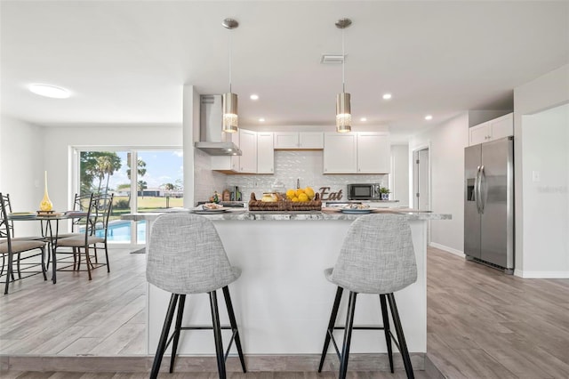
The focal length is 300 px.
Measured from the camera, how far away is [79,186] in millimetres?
6125

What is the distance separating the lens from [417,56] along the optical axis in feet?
9.78

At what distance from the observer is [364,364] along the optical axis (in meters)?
1.93

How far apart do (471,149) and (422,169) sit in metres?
2.16

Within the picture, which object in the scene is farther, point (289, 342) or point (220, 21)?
point (220, 21)

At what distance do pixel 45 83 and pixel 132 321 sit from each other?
3166mm

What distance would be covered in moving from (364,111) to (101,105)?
4104 mm

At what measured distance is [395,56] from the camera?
297cm

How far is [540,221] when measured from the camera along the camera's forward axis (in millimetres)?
3781

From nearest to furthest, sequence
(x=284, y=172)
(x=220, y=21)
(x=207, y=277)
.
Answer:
1. (x=207, y=277)
2. (x=220, y=21)
3. (x=284, y=172)

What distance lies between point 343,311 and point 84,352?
1.70 meters

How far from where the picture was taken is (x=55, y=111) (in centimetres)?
496

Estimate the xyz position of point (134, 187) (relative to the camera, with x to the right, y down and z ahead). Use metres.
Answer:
(-3.02, -0.04, 6.12)

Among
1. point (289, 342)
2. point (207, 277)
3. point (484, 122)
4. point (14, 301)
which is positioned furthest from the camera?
point (484, 122)

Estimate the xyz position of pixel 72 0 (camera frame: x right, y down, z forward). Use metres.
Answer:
(-1.51, -1.34, 2.16)

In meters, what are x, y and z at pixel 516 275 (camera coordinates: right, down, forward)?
(2.97, 1.10, 3.88)

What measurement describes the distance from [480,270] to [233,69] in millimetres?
4135

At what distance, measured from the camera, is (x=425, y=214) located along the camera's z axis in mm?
1789

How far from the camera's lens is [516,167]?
12.8ft

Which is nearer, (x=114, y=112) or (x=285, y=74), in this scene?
(x=285, y=74)

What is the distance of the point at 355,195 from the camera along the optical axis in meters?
5.70

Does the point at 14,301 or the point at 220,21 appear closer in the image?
the point at 220,21

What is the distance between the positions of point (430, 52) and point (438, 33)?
0.37 m
